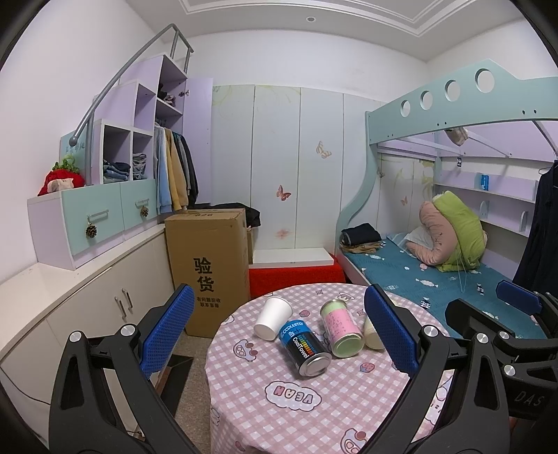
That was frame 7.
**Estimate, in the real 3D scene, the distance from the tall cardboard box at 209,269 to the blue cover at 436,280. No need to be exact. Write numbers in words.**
one hundred forty-seven centimetres

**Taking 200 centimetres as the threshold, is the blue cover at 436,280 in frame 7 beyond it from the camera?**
nope

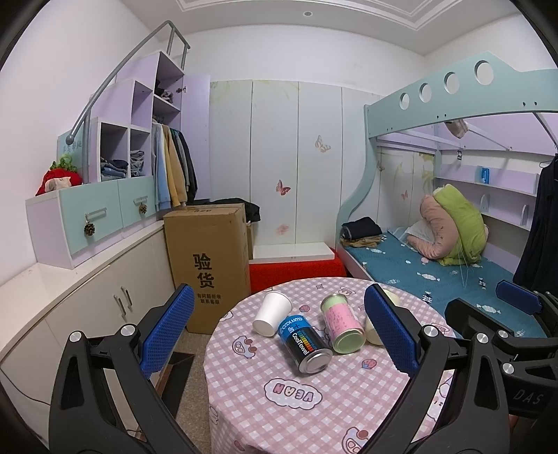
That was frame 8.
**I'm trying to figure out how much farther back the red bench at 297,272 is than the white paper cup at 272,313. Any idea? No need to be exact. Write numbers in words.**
one hundred fourteen centimetres

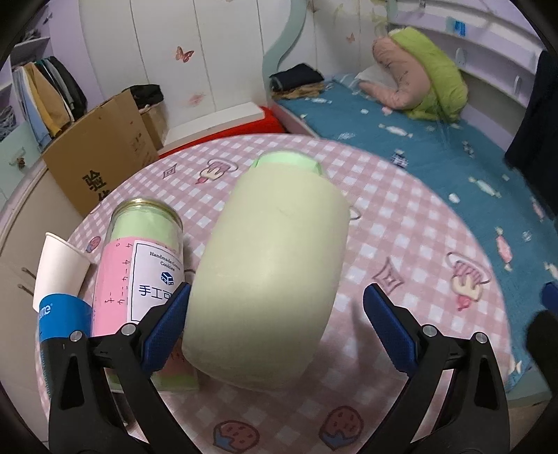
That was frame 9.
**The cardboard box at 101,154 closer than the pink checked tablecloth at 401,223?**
nope

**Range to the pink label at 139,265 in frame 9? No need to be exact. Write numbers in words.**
eleven centimetres

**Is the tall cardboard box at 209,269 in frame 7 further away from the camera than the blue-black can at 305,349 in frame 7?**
yep

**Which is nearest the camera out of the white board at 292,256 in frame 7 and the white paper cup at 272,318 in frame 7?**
the white paper cup

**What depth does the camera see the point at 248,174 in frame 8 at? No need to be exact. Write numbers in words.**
one hundred seventy-six centimetres

